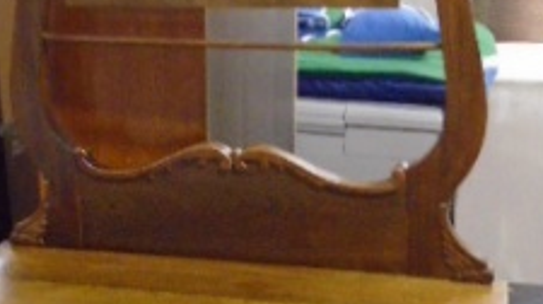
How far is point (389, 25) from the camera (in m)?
1.91
